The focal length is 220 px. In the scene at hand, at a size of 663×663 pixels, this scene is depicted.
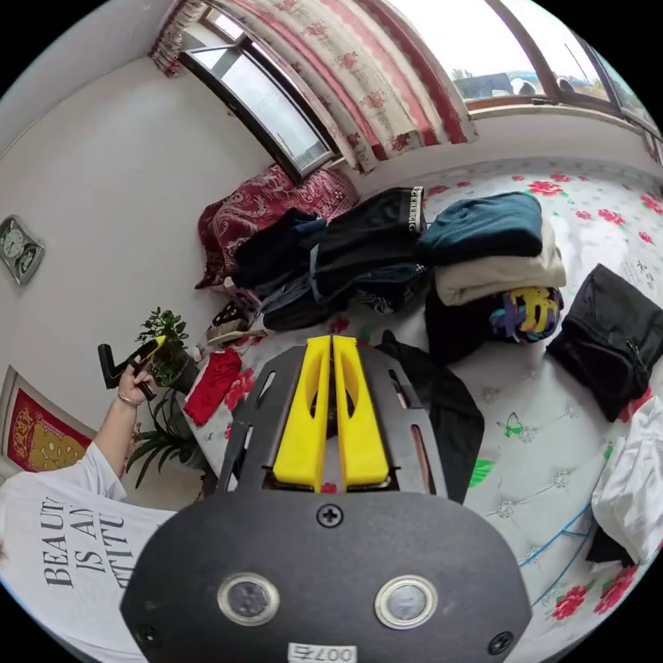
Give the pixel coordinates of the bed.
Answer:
(568, 431)

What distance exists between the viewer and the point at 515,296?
0.326 metres

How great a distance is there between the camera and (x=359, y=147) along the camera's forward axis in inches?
46.04

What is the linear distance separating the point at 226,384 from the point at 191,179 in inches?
57.09

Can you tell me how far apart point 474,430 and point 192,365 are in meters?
1.203

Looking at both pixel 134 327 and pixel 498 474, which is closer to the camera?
pixel 498 474

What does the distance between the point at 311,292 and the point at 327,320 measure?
0.404 feet

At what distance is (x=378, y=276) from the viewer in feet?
1.698

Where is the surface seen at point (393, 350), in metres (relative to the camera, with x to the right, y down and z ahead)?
(0.156, 0.046, 0.554)

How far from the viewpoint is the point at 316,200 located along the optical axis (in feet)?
4.500

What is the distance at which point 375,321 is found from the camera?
0.708 m

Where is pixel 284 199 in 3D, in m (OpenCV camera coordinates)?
(-0.293, -0.857, 1.291)

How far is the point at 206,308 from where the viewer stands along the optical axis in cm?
140.3

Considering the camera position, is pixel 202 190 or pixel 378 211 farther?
pixel 202 190

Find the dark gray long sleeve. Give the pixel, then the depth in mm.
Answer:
[440, 407], 422 mm

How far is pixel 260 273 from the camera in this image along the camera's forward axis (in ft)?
2.657

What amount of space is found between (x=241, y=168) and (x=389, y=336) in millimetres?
1770

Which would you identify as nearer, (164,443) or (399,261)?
(399,261)

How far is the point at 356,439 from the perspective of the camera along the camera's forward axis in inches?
2.63
